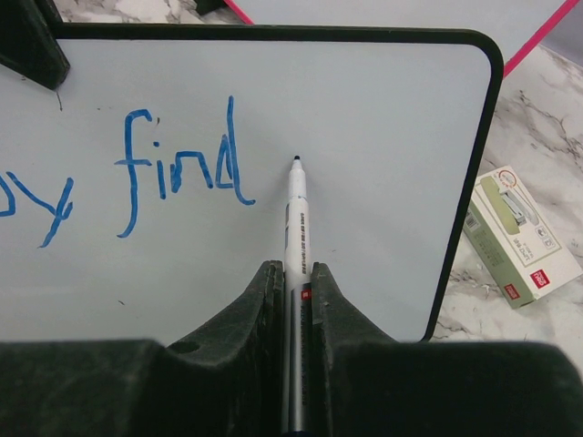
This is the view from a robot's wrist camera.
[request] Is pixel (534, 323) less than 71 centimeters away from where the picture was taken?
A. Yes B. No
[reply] A.
